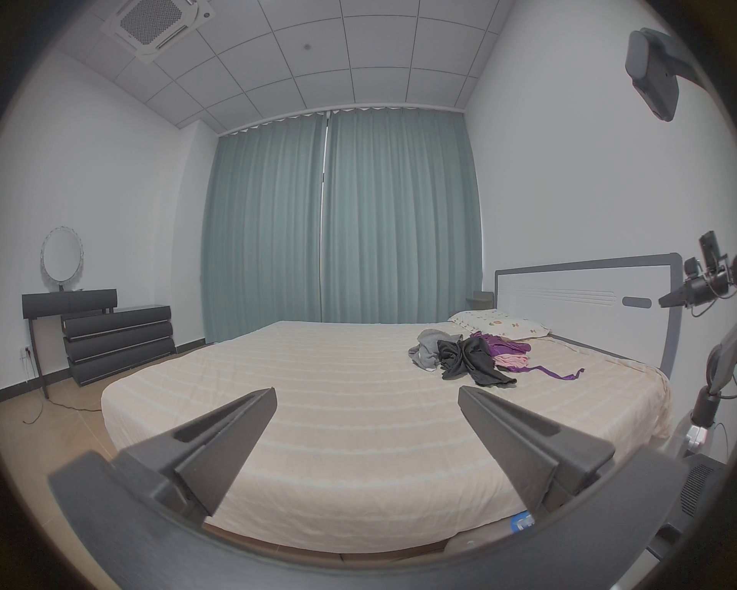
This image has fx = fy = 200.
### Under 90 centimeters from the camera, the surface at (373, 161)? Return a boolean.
false

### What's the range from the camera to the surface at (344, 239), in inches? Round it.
77 inches

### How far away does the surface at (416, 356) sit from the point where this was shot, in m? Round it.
0.77 meters

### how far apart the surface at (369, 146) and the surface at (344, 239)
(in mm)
1123 millimeters

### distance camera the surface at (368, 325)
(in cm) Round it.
160 centimeters

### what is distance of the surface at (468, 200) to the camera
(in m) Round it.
1.87 meters

